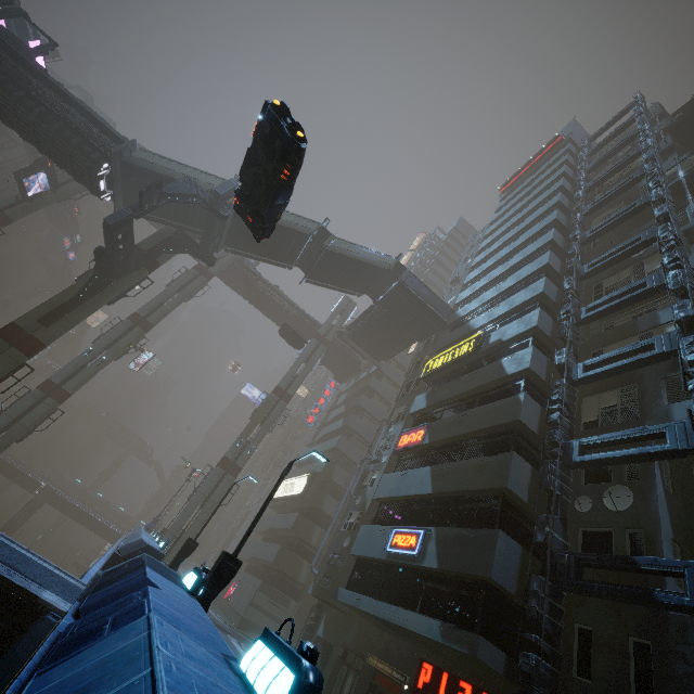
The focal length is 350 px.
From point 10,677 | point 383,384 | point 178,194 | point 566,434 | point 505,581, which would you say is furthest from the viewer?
point 383,384

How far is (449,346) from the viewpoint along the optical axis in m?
25.5

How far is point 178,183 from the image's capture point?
22156mm

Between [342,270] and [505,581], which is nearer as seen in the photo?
[505,581]

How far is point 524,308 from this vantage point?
67.4ft

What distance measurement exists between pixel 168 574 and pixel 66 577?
7.75m

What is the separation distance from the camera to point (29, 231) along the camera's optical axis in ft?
220

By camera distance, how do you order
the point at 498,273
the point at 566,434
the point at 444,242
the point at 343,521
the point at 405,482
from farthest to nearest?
the point at 444,242 → the point at 498,273 → the point at 343,521 → the point at 405,482 → the point at 566,434

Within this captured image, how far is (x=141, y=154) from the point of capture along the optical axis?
22.8 m

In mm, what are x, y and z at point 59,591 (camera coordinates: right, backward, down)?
(-8841, -10656, 7509)

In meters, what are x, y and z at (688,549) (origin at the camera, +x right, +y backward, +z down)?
(10.58, -10.77, 6.27)

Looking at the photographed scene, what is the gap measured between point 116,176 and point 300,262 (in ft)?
46.1

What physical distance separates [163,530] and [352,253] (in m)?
32.8

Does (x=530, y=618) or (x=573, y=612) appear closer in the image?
(x=530, y=618)

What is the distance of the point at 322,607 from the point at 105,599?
20891 mm

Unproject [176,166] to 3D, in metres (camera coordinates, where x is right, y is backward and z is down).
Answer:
(-11.67, -23.70, -12.33)

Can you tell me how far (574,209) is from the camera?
2547 cm

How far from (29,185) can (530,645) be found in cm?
4677

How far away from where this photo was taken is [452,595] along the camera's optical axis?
11594 millimetres

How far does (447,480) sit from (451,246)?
187 ft

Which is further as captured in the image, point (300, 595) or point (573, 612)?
point (300, 595)

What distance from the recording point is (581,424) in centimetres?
1534

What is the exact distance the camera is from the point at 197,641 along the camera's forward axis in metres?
3.66
